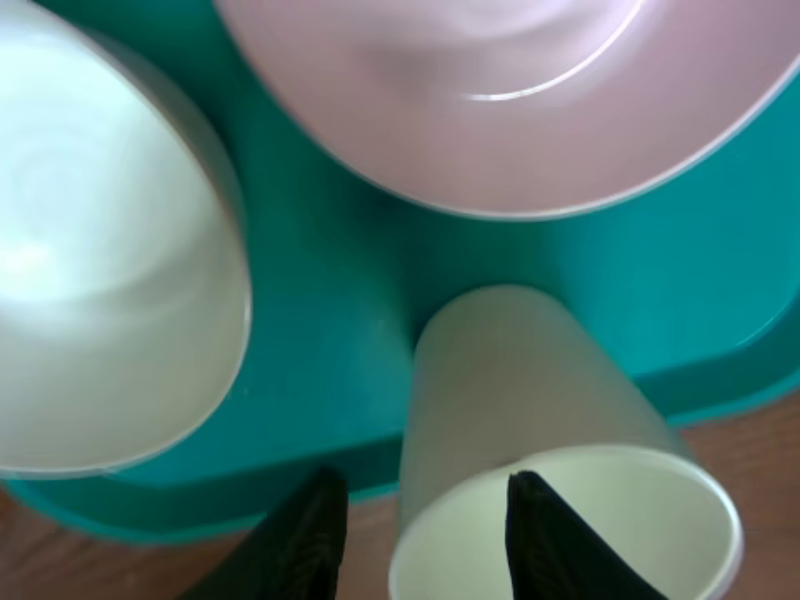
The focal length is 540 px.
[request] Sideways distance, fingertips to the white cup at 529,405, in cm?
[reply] Around 2.2 centimeters right.
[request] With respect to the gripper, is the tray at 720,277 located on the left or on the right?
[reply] From what I can see, right.
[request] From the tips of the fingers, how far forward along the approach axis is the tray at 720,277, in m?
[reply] 0.095 meters in the pointing direction.
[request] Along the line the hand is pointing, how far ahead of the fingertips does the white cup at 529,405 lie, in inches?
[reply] Approx. 0.8 inches.
